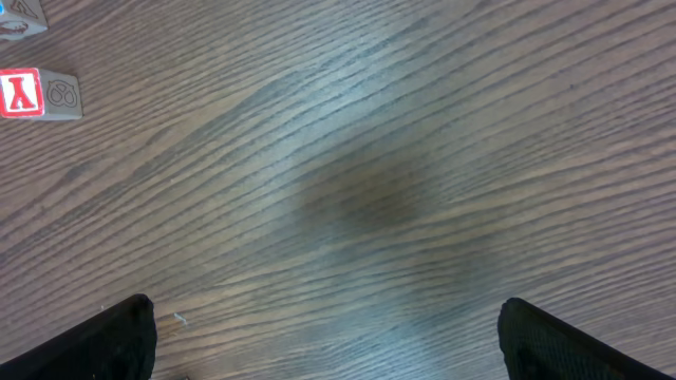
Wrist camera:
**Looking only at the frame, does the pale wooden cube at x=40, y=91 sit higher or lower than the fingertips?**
higher

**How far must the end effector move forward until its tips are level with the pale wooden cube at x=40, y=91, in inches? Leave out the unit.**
5.8

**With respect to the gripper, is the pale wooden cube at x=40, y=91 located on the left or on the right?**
left

